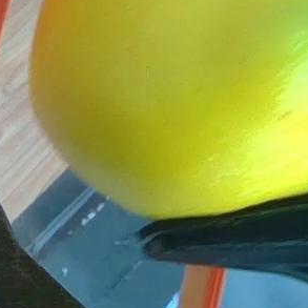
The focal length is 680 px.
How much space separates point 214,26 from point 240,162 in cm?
2.1

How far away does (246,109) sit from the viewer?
0.354 ft

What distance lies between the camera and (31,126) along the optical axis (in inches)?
16.38

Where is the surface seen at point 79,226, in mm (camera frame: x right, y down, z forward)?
(-51, 49, 466)

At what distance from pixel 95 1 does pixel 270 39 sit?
0.087ft

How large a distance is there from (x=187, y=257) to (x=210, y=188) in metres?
0.020

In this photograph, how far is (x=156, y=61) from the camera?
4.19 inches

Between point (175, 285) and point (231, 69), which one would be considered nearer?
point (231, 69)

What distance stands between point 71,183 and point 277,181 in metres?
0.347

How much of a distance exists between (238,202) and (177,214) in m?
0.011

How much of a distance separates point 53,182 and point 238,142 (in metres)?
0.341

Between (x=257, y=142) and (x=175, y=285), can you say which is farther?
(x=175, y=285)

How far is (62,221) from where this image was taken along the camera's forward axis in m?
0.458

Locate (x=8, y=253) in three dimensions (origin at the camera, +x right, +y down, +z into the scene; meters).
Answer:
(-0.022, 0.015, 0.102)

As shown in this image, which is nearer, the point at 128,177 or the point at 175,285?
the point at 128,177

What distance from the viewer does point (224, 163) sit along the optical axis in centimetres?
11.1

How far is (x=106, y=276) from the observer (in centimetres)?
49.2

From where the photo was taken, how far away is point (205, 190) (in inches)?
4.54

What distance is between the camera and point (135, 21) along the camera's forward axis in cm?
10.7

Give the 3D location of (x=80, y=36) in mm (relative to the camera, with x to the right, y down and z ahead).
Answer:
(-12, -19, 109)

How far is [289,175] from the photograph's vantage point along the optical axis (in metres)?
0.116
